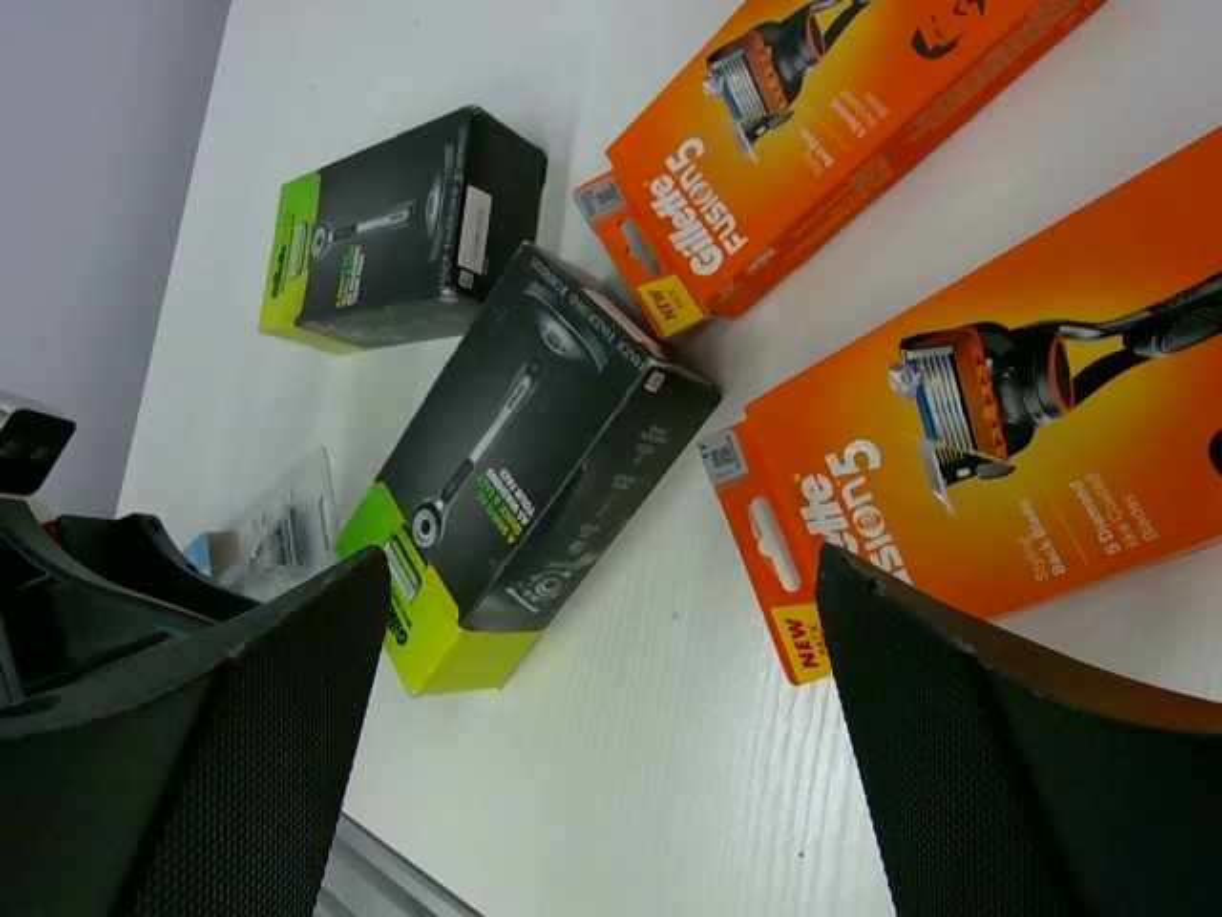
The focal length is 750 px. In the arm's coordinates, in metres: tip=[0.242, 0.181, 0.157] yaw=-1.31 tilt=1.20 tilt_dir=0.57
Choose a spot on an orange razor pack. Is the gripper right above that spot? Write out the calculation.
Orange razor pack: at (1016, 449)
Spot straight below the gripper: (857, 593)
Gap right in the picture ≈ 0.060 m
Gap up in the picture ≈ 0.039 m
Picture right, in the arm's axes = (cos(yaw), sin(yaw)) = (cos(-1.31), sin(-1.31)) = (0.258, -0.966)
Picture up, in the arm's axes = (-sin(yaw), cos(yaw)) = (0.966, 0.258)
Move = gap right × picture right + gap up × picture up = 0.060 × (0.258, -0.966) + 0.039 × (0.966, 0.258) = (0.053, -0.048) m
Goal = tip + move = (0.242, 0.181) + (0.053, -0.048) = (0.295, 0.133) m
Distance to move = √(0.053² + (-0.048)²) = 0.072 m
Lined up (within 0.02 m)? 0.072 ≥ 0.02, so no
